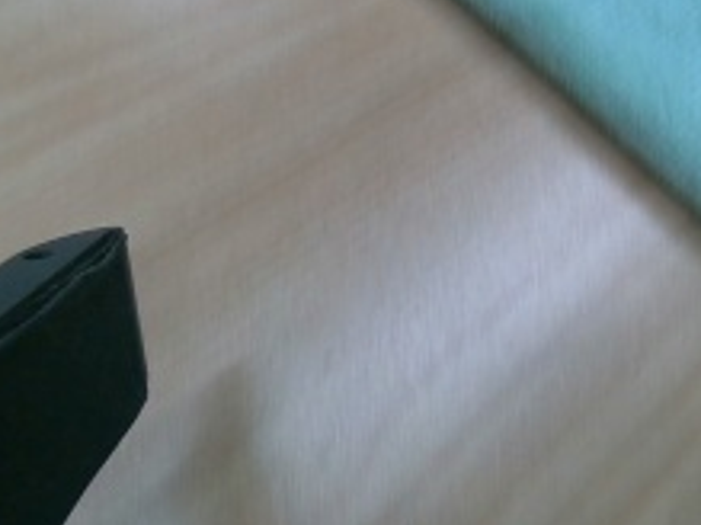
How far away does point (392, 504) sit from the point where this was shot?
[A] 442 mm
[B] 109 mm
[C] 54 mm
[D] 219 mm
B
What's the spatial distance between point (392, 504) and point (257, 337)?
[A] 9 mm
[B] 18 mm
[C] 36 mm
C
what is distance of point (139, 276) to the camera
[A] 192 mm
[B] 131 mm
[C] 283 mm
[D] 89 mm
B
What distance is point (84, 321) from the camera at?
[A] 78 mm
[B] 144 mm
[C] 42 mm
A
Could you tell me how far apart point (462, 299) and point (366, 449) really are?
[A] 17 mm
[B] 31 mm
B
Guess how far point (257, 337) is from the lens.
[A] 76 mm
[B] 123 mm
[C] 199 mm
[D] 322 mm
B
